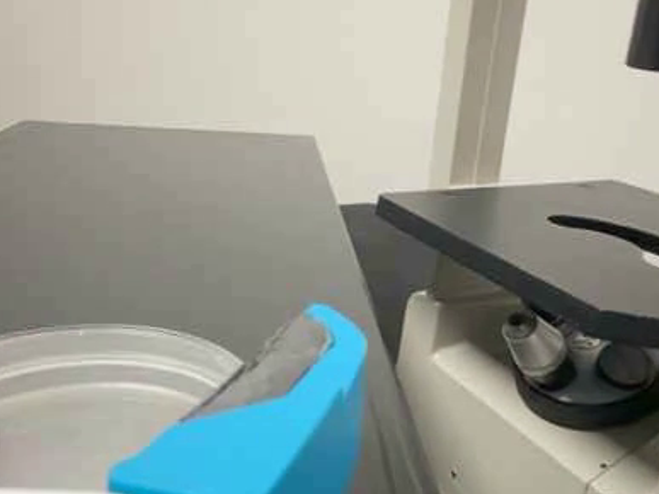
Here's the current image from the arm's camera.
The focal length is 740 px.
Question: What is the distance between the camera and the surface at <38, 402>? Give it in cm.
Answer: 20.8 centimetres.

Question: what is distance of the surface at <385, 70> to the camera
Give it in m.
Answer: 0.926 metres.

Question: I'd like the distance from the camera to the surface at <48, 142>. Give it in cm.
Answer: 56.4 centimetres.

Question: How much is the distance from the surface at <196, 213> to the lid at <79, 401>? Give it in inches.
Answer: 8.3 inches.

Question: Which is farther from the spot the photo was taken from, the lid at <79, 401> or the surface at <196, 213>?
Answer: The surface at <196, 213>.

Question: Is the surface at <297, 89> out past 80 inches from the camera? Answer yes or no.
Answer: No.

